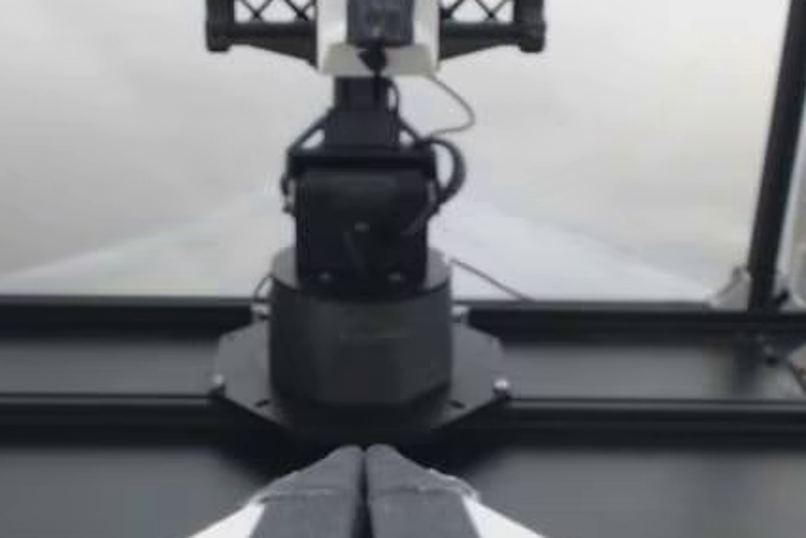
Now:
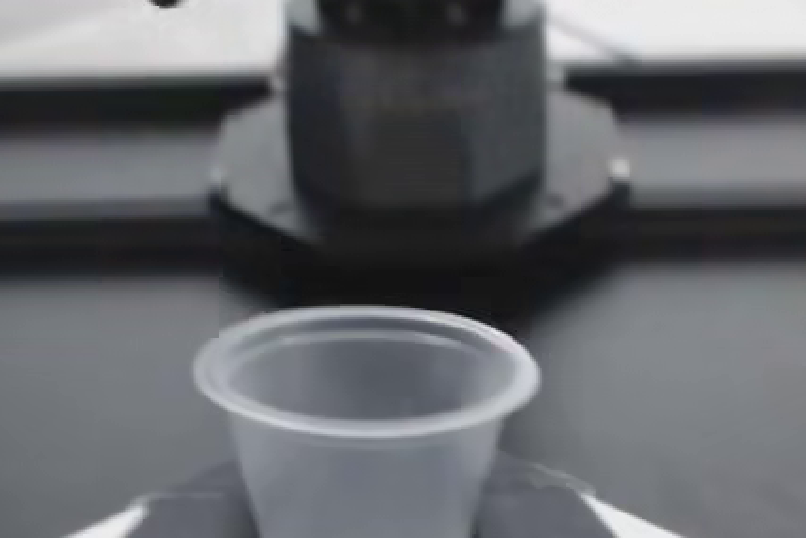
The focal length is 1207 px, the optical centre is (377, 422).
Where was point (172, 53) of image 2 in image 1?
[172, 278]
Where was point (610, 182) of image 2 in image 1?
[495, 393]
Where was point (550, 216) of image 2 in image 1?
[453, 414]
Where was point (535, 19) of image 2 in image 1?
[445, 285]
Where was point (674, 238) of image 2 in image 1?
[541, 432]
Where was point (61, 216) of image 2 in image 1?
[105, 404]
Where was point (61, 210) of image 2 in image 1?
[105, 400]
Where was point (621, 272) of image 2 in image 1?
[503, 455]
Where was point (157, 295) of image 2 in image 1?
[177, 462]
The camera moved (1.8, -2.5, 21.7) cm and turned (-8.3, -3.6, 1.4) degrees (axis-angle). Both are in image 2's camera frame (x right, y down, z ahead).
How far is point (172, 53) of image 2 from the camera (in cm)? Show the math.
Match in image 1: (172, 278)
Lens distortion: small
Corrected for the turn = (172, 278) rotated by (8.3, 3.6, -1.4) degrees = (239, 103)
Parallax in x = 239 - 172 = 67 px
Pixels from centre = 239 - 377 = -138 px
Depth = (focal length * move right - pixels from centre * move ahead) / parallax = (1207 * 1.8 - (-138) * 21.7) / 67 = (2172.6 - (-2994.6)) / 67 = 5167.2 / 67 = 77.1 cm
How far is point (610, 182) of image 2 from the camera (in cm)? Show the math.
Match in image 1: (495, 393)
Lens distortion: small
Corrected for the turn = (495, 393) rotated by (8.3, 3.6, -1.4) degrees = (572, 211)
Parallax in x = 572 - 610 = -38 px
Pixels from centre = 572 - 377 = 195 px
Depth = (focal length * move right - pixels from centre * move ahead) / parallax = (1207 * 1.8 - 195 * 21.7) / (-38) = (2172.6 - 4231.5) / (-38) = -2058.9 / (-38) = 54.2 cm
